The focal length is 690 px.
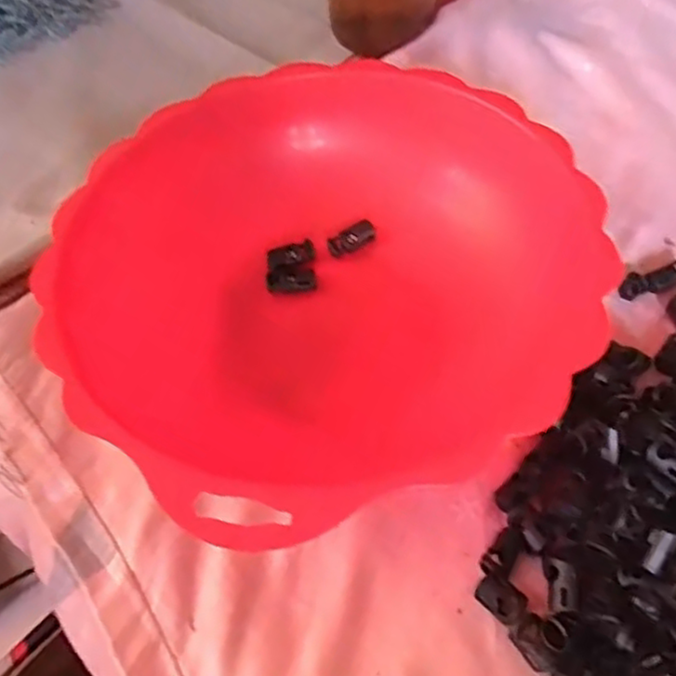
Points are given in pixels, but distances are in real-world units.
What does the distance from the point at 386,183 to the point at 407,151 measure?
0.064 ft

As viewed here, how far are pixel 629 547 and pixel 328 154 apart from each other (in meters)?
0.220

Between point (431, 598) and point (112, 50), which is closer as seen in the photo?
point (431, 598)

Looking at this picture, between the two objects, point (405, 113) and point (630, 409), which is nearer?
point (630, 409)

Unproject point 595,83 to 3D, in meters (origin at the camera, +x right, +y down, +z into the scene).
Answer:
(0.168, -0.166, 0.453)

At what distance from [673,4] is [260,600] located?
0.489 metres

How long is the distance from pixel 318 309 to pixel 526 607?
17.9cm

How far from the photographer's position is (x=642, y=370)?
1.061 ft

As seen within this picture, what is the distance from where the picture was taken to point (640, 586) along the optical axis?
0.260 meters

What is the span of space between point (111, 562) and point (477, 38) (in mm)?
401

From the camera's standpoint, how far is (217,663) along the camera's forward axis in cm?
27.8

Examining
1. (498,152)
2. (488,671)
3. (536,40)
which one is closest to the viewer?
(488,671)

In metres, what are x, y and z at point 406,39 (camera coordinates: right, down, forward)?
(0.048, -0.208, 0.487)

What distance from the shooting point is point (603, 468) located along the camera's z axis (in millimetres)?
285

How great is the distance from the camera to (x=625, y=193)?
40.0cm

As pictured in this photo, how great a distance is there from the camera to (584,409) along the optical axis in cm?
31.2

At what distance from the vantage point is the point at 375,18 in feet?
1.577

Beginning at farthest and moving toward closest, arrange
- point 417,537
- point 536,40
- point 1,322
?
point 536,40, point 1,322, point 417,537

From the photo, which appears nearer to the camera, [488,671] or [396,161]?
[488,671]

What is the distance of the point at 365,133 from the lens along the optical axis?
338 mm

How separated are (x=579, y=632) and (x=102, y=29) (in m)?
0.520

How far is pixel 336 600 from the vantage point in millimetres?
286

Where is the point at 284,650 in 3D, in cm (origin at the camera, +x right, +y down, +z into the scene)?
(-2.1, 12.5, 27.5)
